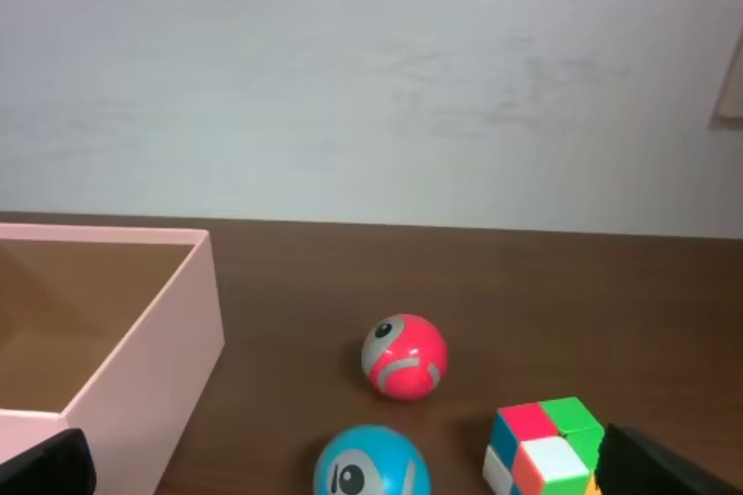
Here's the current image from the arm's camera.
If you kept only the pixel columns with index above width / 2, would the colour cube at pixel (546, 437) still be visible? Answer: yes
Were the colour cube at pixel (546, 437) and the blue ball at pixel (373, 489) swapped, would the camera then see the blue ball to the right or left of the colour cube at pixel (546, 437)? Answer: right
